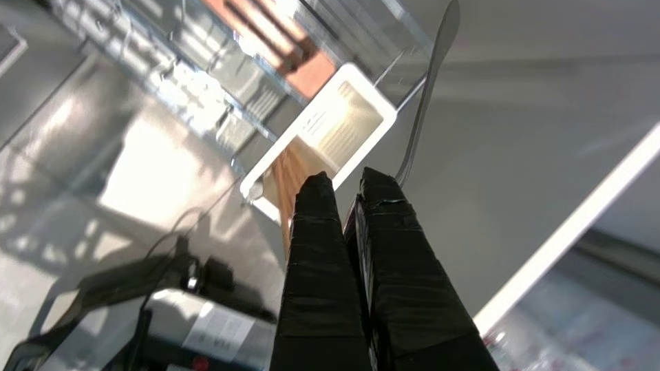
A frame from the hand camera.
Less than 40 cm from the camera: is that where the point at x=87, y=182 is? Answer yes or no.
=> No
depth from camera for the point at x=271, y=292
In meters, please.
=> Its depth is about 1.082 m.
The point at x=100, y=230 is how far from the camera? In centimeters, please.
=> I'd estimate 95.2 cm.
